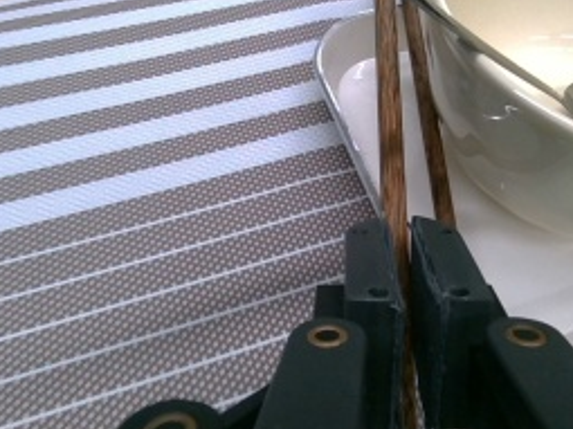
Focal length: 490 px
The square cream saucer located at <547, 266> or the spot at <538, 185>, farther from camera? The square cream saucer located at <547, 266>
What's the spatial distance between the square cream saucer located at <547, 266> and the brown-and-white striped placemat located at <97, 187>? 152 millimetres
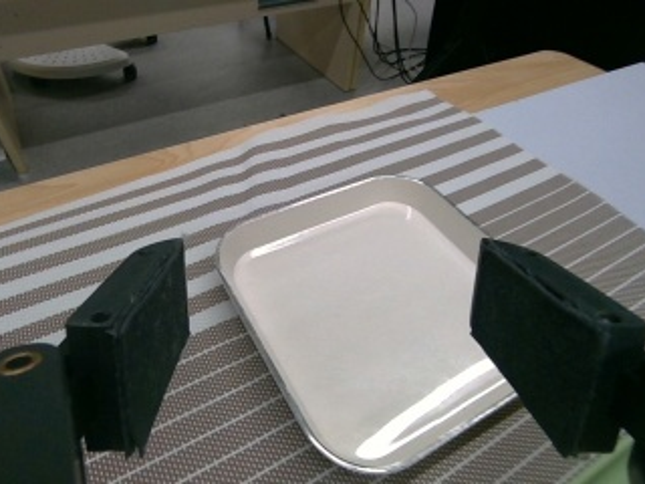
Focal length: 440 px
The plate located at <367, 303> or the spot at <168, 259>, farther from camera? The plate located at <367, 303>
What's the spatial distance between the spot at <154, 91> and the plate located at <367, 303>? 1563 millimetres
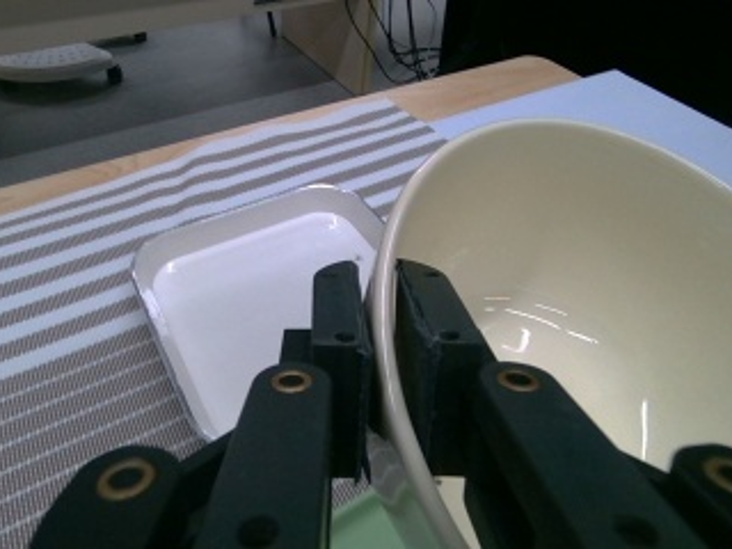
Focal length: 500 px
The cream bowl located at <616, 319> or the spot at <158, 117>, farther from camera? The spot at <158, 117>
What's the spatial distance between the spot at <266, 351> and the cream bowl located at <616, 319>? 171 millimetres
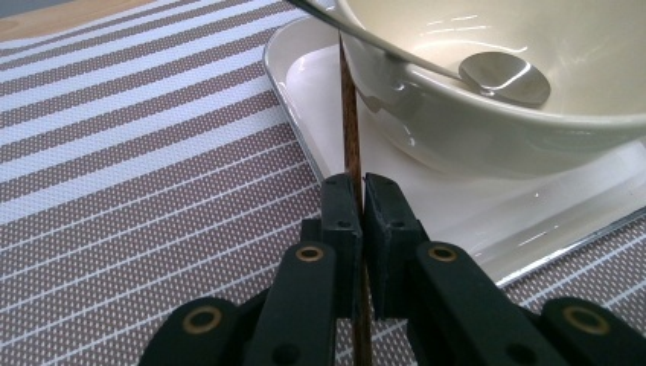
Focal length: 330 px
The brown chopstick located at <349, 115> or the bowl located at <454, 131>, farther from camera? The brown chopstick
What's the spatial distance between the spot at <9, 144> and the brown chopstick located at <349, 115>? 165 millimetres
